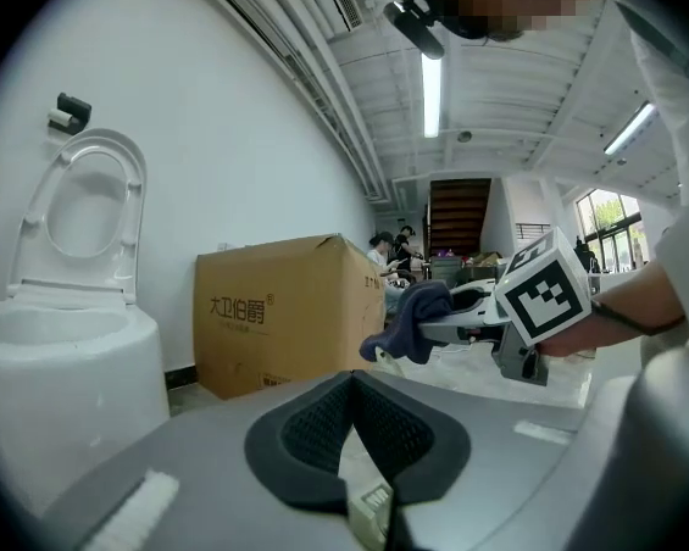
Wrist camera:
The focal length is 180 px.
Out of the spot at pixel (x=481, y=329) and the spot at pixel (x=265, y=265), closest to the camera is the spot at pixel (x=481, y=329).
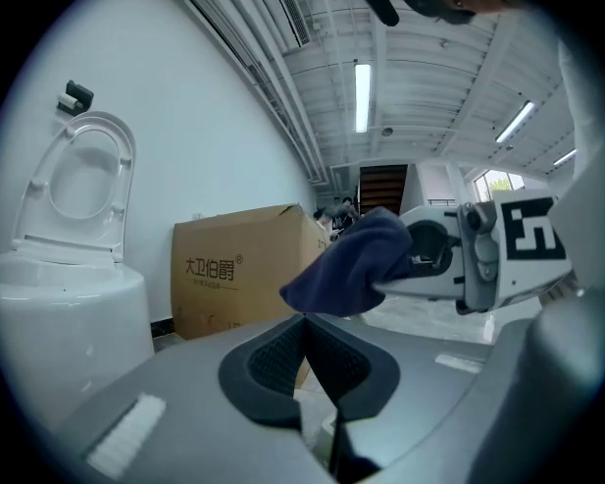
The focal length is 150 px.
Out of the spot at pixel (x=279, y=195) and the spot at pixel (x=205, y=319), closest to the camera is the spot at pixel (x=205, y=319).
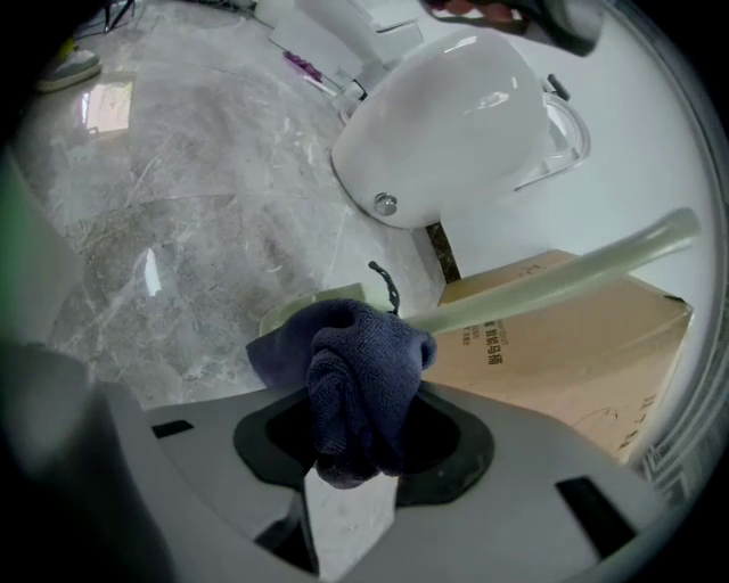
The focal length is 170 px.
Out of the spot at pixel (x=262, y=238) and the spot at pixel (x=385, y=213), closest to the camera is the spot at pixel (x=262, y=238).
